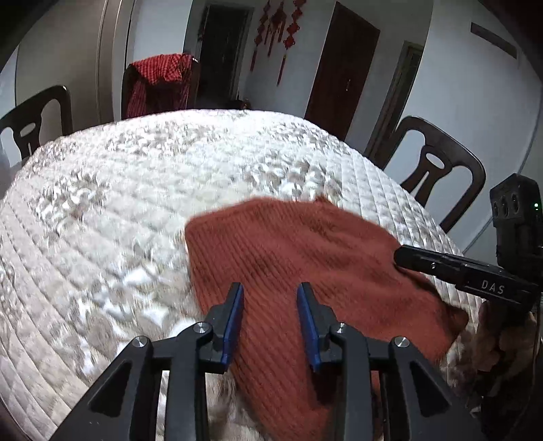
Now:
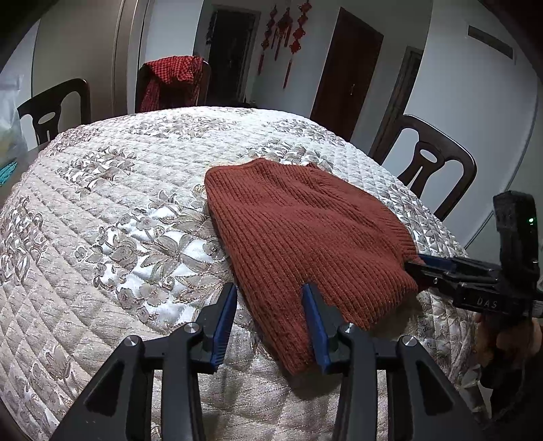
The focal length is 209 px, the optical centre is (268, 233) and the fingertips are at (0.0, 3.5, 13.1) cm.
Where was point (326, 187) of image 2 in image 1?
[341, 233]
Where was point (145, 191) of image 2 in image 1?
[117, 241]
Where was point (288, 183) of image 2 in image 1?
[294, 233]
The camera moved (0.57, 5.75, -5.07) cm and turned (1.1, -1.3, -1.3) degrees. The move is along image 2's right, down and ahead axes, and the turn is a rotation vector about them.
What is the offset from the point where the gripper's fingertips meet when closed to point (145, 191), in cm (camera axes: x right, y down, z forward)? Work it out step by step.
In image 1: (117, 241)
Lens distortion: too large to triangulate
Estimated depth ≈ 21.7 cm
Right of the camera ≈ -14.7 cm
Down from the camera ≈ -5.0 cm
From the fingertips = (right, down, depth) − fingertips = (-14.7, -5.0, 21.7) − (0.0, 3.5, 13.1) = (-14.7, -8.5, 8.6) cm
Would closing now pinch that exact spot? no
